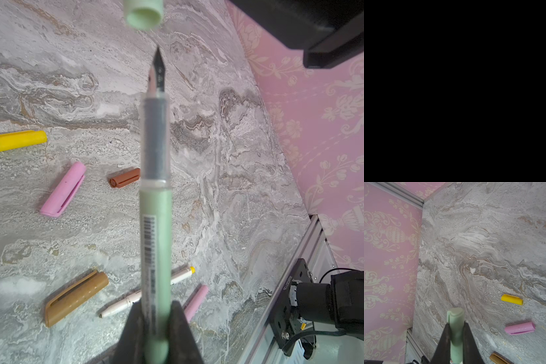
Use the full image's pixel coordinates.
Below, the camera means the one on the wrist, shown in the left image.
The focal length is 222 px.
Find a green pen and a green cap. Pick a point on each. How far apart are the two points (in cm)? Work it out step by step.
Green pen: at (154, 232), depth ≈ 7.7 cm
Green cap: at (143, 9), depth ≈ 6.8 cm
Gap in the image plane ≈ 6.6 cm
Depth gap = 7.7 − 6.8 = 0.9 cm
Distance = √(gap in the image plane² + depth gap²) = √(6.6² + 0.9²) = 6.7 cm
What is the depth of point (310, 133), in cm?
60.6
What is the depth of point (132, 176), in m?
0.261
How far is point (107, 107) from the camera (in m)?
0.273
